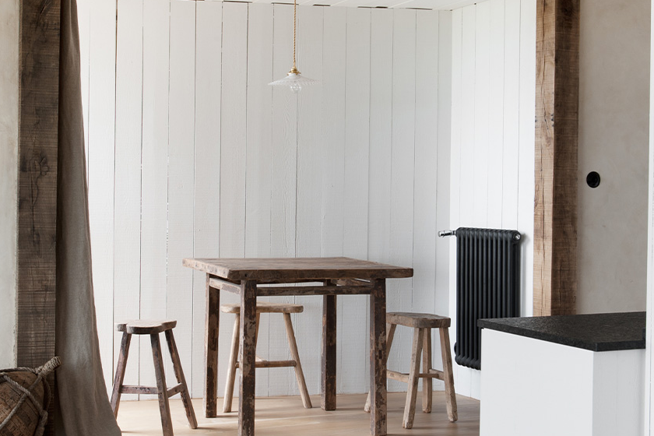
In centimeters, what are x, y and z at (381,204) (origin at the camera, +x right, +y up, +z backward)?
(35, 9, -645)

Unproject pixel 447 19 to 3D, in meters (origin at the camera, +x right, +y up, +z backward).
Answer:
(0.80, 1.31, -6.57)

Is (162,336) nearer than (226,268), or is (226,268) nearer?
(226,268)

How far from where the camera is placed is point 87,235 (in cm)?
436

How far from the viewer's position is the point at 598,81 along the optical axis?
5402 mm

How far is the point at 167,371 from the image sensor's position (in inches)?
236

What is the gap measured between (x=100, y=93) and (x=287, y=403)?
218 cm

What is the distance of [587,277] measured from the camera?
17.7 ft

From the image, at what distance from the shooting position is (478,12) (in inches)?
247

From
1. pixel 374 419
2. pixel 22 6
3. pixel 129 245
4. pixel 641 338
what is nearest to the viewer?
pixel 641 338

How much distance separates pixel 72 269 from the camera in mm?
4333

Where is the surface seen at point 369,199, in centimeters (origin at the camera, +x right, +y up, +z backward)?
(27, 12, -643)

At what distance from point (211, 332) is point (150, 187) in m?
1.04

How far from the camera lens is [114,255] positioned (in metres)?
5.90

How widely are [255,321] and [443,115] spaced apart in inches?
90.2

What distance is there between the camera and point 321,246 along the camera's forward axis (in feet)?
20.8

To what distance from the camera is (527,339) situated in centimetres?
349

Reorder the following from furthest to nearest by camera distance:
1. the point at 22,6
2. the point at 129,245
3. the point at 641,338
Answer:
the point at 129,245, the point at 22,6, the point at 641,338

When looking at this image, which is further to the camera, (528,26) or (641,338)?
(528,26)

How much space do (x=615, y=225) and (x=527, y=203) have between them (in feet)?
1.78

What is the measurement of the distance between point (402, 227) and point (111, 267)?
190 centimetres

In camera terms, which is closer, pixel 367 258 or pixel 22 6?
pixel 22 6

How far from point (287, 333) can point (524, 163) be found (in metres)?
1.74
